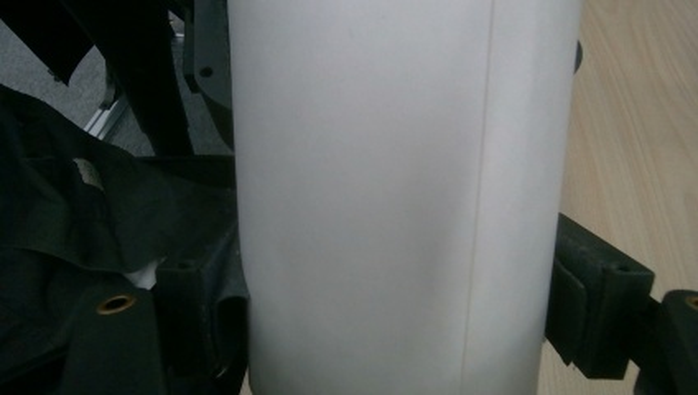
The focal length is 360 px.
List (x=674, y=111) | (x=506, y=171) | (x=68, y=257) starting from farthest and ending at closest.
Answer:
(x=674, y=111) → (x=68, y=257) → (x=506, y=171)

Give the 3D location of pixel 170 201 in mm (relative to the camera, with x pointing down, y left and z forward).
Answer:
(4, 160, 320)

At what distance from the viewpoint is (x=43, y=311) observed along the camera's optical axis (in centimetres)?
22.3

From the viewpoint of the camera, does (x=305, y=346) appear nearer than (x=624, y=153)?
Yes

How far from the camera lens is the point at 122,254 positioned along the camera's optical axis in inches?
10.72

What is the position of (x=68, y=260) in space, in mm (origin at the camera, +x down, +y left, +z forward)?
(43, 188, 238)

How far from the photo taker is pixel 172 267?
6.5 centimetres

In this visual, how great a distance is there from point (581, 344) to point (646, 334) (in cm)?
1.1

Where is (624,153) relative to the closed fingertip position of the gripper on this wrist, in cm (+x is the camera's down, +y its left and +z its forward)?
(-3.6, -17.8, 12.8)

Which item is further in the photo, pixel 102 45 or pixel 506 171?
pixel 102 45

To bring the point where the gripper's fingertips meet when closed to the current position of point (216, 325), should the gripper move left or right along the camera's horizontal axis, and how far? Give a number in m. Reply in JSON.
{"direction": "left", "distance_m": 0.034}

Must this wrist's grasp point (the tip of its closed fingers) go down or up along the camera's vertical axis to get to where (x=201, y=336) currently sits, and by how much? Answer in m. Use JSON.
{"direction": "down", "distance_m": 0.020}

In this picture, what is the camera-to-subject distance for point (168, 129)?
1.450ft

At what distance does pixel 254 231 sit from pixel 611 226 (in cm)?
22.6

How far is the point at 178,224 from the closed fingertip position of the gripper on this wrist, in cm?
24.6

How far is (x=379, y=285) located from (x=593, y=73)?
315 millimetres

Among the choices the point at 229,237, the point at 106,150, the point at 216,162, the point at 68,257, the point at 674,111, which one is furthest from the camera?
the point at 216,162

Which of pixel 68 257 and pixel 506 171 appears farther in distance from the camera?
pixel 68 257

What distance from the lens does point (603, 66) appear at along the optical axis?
0.288 m

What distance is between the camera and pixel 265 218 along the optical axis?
0.213ft

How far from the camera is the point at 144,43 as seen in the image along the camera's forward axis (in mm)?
356

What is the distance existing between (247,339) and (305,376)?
1.7cm

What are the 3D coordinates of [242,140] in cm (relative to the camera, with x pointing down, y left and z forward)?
(-1.1, 2.0, 6.6)

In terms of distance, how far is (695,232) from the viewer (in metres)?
0.208

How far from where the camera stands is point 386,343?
0.062 m
